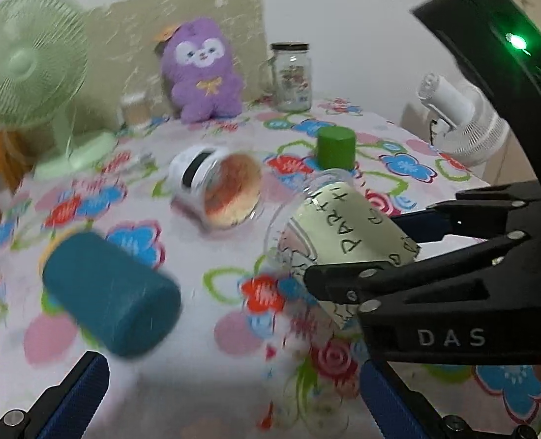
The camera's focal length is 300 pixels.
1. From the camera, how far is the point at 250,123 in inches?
20.9
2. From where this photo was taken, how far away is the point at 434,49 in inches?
30.3
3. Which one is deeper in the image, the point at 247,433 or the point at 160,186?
point at 160,186
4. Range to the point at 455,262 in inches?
3.7
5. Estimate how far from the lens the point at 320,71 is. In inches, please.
27.5
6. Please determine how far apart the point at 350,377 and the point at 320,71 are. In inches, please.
28.3
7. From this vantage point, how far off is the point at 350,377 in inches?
6.4
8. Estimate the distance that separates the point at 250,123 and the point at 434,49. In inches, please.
29.2
